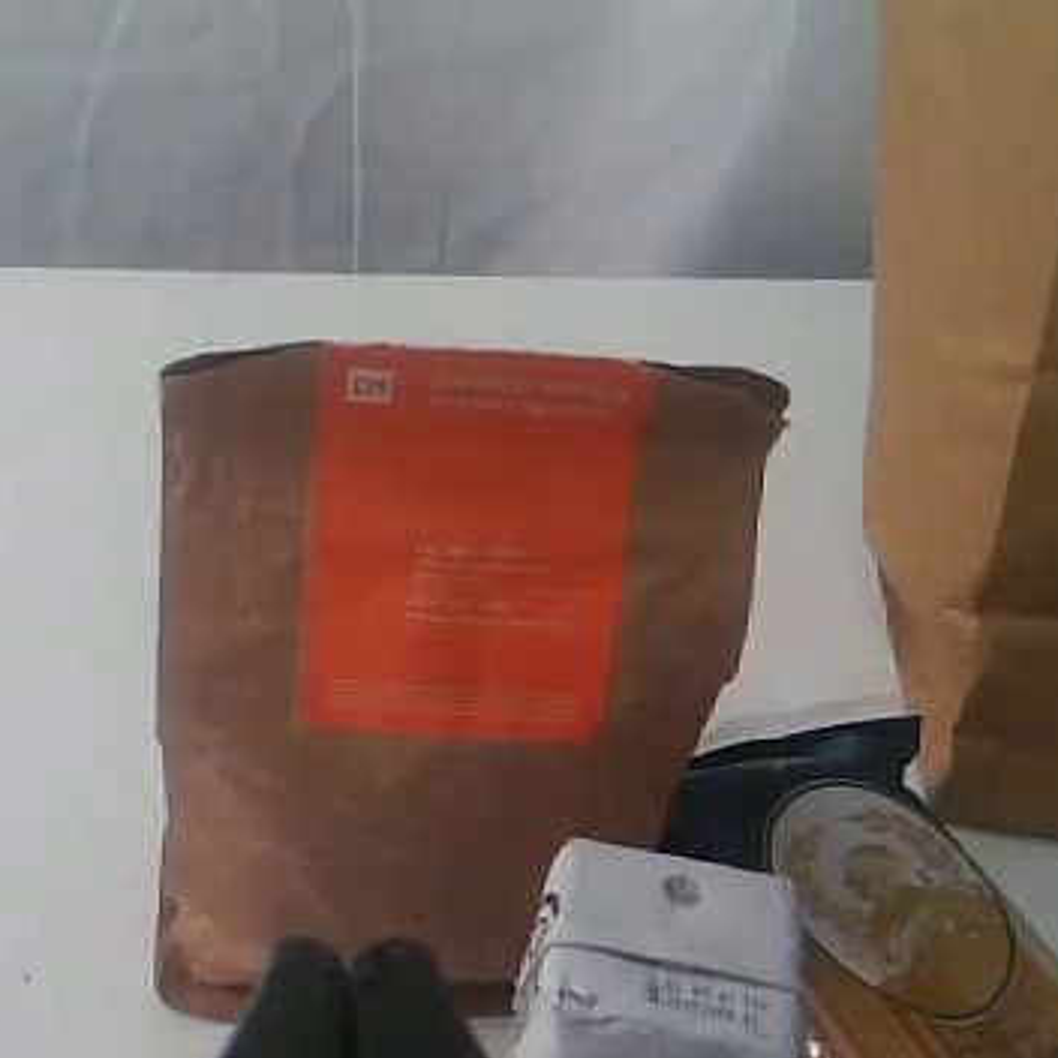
Query: For my lab report, what is the width of the pouch? [inches] Roughly is fine.
Result: 5 inches
Query: Ranking the carton and the pouch by distance from the camera, which comes out farther?
Result: The pouch
